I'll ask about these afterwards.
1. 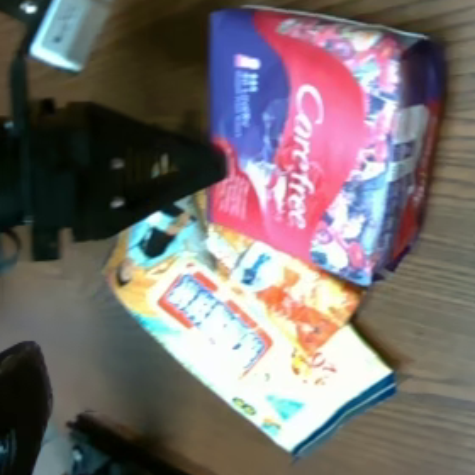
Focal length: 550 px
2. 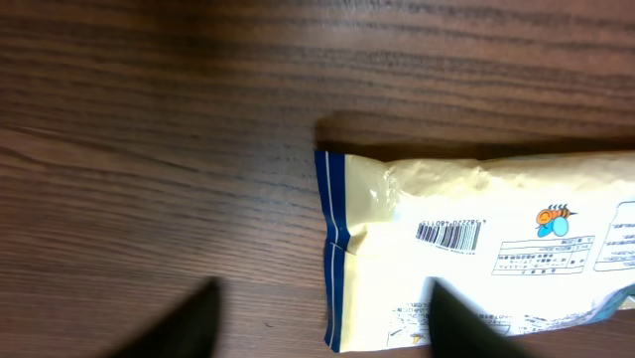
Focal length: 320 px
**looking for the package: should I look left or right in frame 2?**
right

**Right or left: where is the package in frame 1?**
right

